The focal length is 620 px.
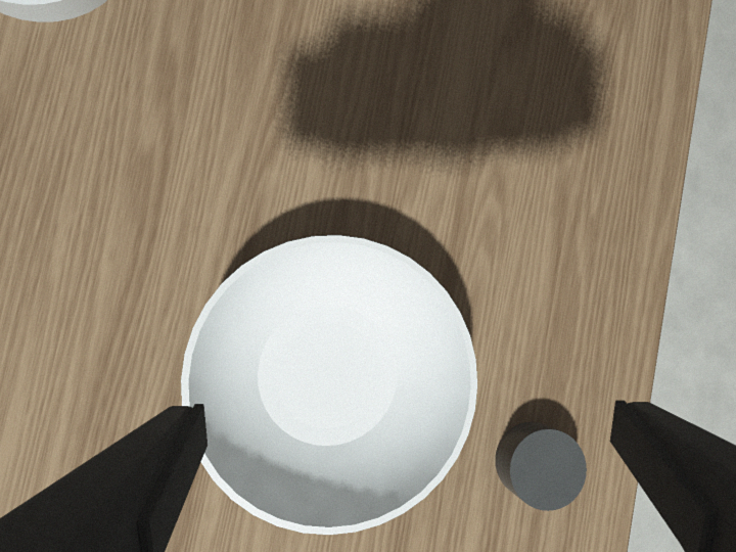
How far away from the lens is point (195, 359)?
26.4 centimetres

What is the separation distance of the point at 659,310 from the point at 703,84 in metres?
1.093

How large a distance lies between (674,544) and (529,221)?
1.091 meters

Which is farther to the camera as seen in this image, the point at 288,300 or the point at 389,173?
the point at 389,173

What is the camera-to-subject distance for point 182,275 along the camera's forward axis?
11.85 inches

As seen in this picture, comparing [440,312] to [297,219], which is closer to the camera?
[440,312]

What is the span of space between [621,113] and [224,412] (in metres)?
0.256

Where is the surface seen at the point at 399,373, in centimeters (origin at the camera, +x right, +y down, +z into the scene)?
(1.5, 4.8, 30.6)

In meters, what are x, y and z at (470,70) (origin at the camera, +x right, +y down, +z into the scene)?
(0.054, -0.108, 0.326)

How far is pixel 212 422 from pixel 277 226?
0.323ft

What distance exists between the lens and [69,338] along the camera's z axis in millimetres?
293

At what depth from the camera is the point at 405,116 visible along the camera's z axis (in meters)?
0.320

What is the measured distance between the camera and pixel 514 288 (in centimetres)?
32.2

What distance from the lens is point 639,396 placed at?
1.073 feet

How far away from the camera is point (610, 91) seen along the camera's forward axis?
336 millimetres

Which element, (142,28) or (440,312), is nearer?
(440,312)

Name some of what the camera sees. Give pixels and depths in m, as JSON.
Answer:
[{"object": "bowl", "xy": [330, 384], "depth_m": 0.303}, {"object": "cylinder", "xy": [541, 465], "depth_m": 0.296}]

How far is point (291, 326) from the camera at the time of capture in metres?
0.302
